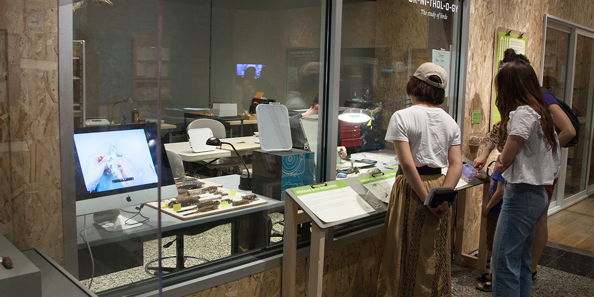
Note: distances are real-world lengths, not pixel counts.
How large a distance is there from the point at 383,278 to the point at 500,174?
1.36 meters

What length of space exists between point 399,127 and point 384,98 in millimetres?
1016

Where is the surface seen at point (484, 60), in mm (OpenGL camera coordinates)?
(1643, 773, -4438)

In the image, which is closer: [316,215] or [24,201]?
[24,201]

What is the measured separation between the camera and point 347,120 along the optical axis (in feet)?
10.9

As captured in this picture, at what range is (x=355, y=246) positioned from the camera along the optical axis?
333 cm

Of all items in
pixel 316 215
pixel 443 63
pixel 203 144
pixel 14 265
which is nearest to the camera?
pixel 14 265

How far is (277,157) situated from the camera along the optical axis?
2.97 m

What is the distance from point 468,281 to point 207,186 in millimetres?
2259

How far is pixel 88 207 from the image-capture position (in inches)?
65.0

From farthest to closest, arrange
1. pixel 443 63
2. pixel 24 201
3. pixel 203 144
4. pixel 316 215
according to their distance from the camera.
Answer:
pixel 443 63 → pixel 203 144 → pixel 316 215 → pixel 24 201

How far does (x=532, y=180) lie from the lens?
2.66 meters

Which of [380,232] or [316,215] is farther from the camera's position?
[380,232]

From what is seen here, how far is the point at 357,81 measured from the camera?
3.37 metres

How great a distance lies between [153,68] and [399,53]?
2.57m

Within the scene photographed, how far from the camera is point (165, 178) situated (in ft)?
7.38

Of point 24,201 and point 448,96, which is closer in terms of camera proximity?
point 24,201

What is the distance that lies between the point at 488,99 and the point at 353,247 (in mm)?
2177

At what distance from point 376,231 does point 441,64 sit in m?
1.43

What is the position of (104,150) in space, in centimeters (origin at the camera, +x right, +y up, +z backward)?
(-60, -1, -156)

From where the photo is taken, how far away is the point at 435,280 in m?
2.87

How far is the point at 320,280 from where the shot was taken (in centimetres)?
255

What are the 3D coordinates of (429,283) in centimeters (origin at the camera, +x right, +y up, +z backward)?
(74, -76, -283)
